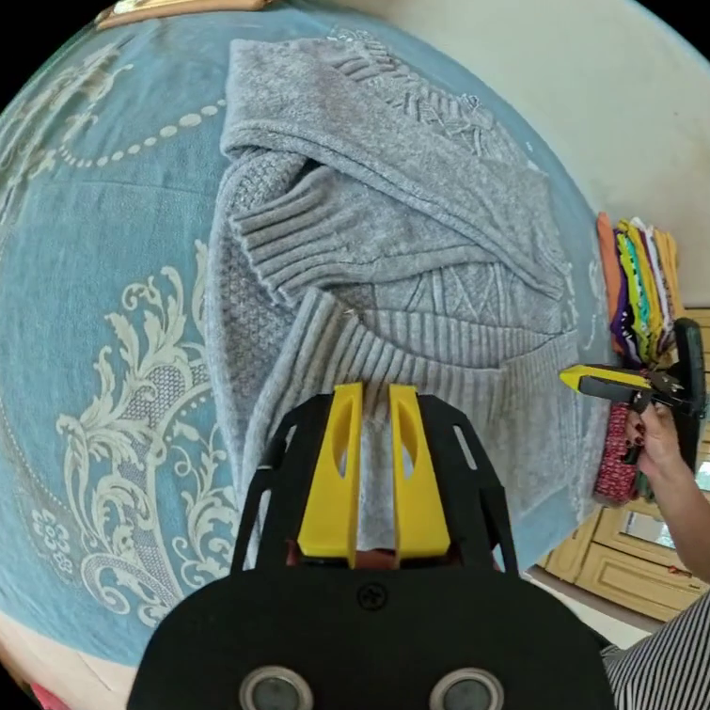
The distance from the camera to pixel (220, 531) is 0.178 m.
Of the gray sweater near (370, 248) and pixel (162, 495), the more remote from the camera is the gray sweater near (370, 248).
The Euclidean distance from the gray sweater near (370, 248) to pixel (403, 254) measures 0.037 m.
Of the two, pixel (421, 279) and pixel (283, 369), the farther is pixel (421, 279).
In this photo, of pixel (403, 254) and pixel (591, 427), the more distant one is pixel (591, 427).
The distance separating pixel (220, 531) and pixel (162, 495) is roughly 0.059 m.
